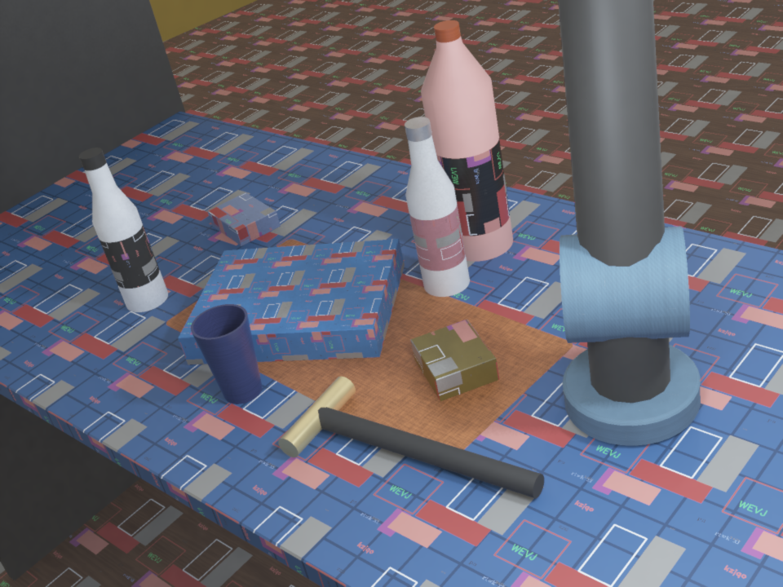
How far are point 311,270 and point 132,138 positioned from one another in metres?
0.738

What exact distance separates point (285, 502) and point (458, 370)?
0.776ft

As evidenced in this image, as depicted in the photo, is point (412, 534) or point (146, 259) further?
point (146, 259)

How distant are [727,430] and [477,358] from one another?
0.903ft

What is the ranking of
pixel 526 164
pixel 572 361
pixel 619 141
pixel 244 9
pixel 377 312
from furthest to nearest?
pixel 244 9, pixel 526 164, pixel 377 312, pixel 572 361, pixel 619 141

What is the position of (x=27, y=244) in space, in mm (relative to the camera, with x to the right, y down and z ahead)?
(-582, -79, 1642)

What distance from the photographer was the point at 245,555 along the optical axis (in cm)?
191.3

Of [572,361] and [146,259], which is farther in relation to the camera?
[146,259]

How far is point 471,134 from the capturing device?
49.58 inches

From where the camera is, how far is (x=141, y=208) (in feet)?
5.485

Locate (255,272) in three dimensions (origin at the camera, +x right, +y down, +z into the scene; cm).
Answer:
(-18.0, -2.7, 135.8)

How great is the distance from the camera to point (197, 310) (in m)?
1.309

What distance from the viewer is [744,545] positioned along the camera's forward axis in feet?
2.994

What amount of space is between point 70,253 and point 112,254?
26.0 cm

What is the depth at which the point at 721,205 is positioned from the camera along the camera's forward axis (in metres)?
2.587

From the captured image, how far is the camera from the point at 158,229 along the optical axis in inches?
63.04

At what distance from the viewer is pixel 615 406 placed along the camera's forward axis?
1038 mm
